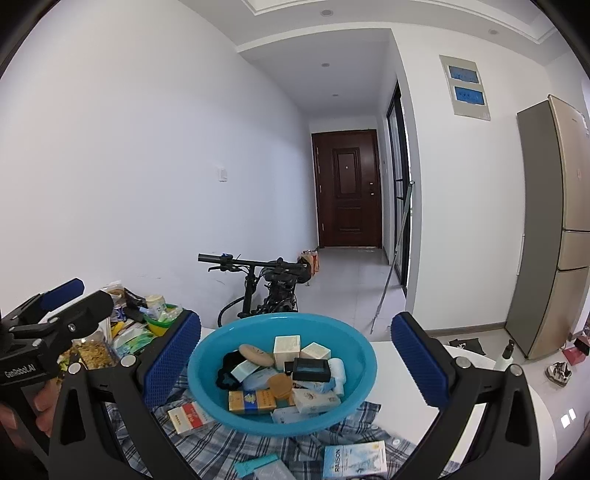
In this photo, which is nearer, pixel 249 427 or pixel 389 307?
pixel 249 427

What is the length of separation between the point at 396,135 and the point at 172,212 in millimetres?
2560

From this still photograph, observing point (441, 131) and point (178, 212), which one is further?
point (441, 131)

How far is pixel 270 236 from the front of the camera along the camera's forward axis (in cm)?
216.8

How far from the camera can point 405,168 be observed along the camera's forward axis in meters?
2.120

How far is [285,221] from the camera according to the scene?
258.7cm

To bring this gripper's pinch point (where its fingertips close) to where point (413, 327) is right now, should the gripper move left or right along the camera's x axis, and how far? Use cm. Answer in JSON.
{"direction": "right", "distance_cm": 5.3}

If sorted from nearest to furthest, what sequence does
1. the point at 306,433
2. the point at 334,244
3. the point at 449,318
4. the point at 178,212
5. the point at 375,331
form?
1. the point at 306,433
2. the point at 178,212
3. the point at 449,318
4. the point at 375,331
5. the point at 334,244

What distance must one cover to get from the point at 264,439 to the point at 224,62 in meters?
1.979

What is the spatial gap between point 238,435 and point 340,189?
4091 millimetres

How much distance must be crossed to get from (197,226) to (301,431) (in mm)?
1158

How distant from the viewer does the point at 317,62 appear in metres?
1.714

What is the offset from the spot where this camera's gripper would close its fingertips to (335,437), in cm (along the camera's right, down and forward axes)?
(6.6, 27.0, 13.6)

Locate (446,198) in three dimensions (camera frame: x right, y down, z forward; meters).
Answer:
(1.006, -0.316, 1.227)

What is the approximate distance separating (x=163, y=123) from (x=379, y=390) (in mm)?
1291

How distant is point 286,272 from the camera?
1049 millimetres

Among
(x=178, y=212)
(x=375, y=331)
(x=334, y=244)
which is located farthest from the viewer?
(x=334, y=244)

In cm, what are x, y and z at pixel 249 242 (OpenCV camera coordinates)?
(-34.8, -3.8, 177.1)

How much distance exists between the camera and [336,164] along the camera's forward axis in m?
3.917

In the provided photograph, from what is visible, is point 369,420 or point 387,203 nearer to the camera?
point 369,420

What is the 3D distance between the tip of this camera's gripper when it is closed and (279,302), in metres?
1.393

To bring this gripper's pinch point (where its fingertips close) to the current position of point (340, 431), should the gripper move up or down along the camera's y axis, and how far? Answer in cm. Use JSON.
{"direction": "down", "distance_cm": 27.6}

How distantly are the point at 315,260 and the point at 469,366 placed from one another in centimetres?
304.4

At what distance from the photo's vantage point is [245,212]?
5.568ft

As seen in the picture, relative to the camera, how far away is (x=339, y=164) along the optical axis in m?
3.904

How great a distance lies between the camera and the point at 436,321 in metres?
1.444

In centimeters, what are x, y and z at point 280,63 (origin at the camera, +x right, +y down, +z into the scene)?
(-12.9, -179.4, 168.3)
